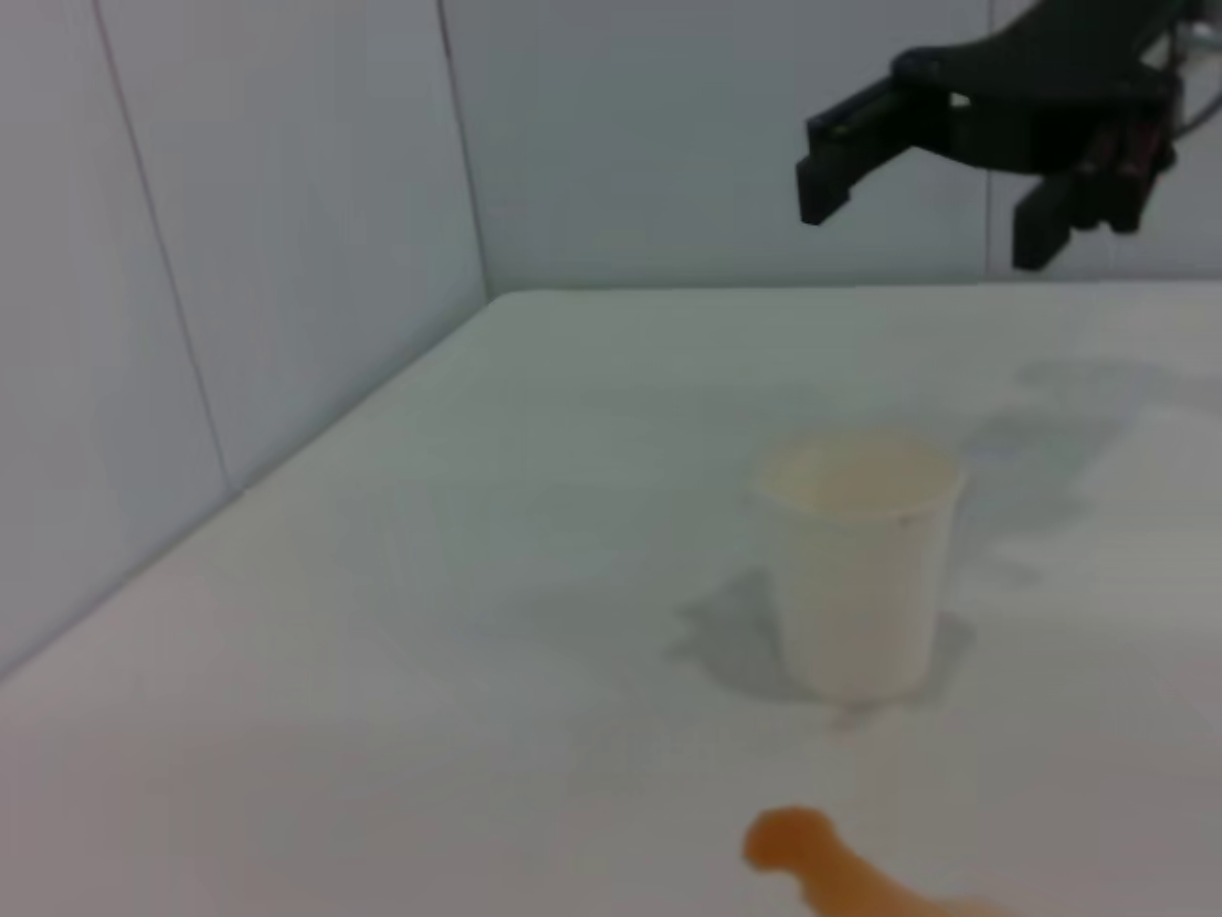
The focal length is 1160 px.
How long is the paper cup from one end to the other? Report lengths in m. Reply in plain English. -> The span of the paper cup along its longest direction is 0.097 m.
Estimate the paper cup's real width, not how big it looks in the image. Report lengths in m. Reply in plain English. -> The real-world width of the paper cup is close to 0.060 m.
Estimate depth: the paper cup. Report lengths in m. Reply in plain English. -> Along the camera's viewing axis, the paper cup is 0.379 m out.
